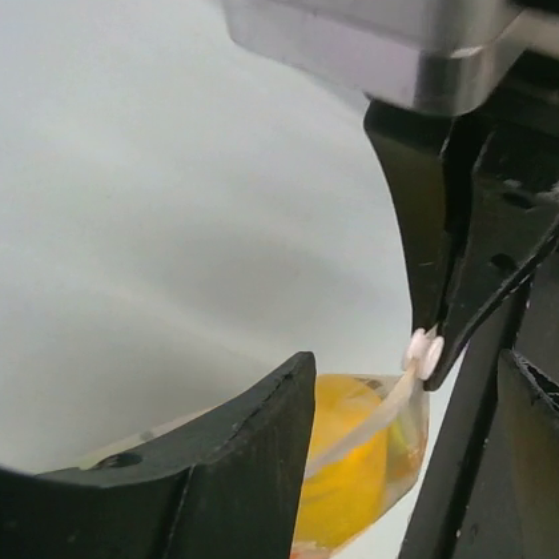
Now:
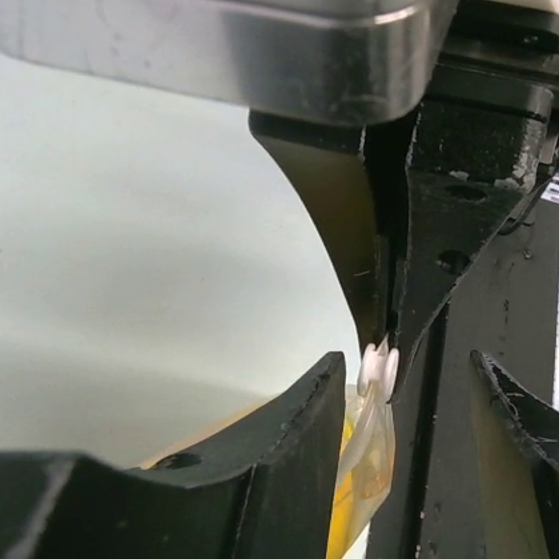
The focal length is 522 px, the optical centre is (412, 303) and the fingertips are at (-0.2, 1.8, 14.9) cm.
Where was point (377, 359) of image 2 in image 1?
[423, 341]
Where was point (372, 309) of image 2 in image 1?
[428, 297]
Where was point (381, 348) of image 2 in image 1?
[429, 333]
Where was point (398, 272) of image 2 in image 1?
[456, 267]
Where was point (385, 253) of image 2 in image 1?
[447, 249]
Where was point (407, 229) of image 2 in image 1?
[468, 229]
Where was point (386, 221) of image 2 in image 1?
[453, 220]
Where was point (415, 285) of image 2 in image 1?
[468, 281]
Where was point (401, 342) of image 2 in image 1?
[447, 332]
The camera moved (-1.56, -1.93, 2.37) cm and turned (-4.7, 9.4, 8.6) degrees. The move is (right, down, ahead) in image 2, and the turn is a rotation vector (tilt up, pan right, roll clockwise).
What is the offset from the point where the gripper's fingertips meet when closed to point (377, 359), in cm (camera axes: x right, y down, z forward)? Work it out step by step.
In image 1: (423, 341)
Lens distortion: small
With the camera's turn undone = (423, 341) rotated by (4.7, -9.4, -8.6) degrees = (340, 303)
Parallax in y = 303 - 359 = -56 px
Pixels from centre = 303 - 303 = 0 px
Depth = (focal length * move down - pixels from centre * move ahead) / parallax = (522 * (-1.93) - 0 * 2.37) / (-56) = (-1007.46 - 0) / (-56) = -1007.46 / (-56) = 18.0 cm
Right of the camera = (x - centre x) * depth / focal length = (377 - 412) * 18.0 / 522 = -1.2 cm
Down from the camera = (y - centre y) * depth / focal length = (359 - 303) * 18.0 / 522 = 1.9 cm
From the fingertips = (right, down, depth) - fingertips = (-1.2, 1.9, 18.0) - (-0.2, 1.8, 14.9) = (-1.0, 0.1, 3.1) cm
Would closing now pinch that exact spot? no
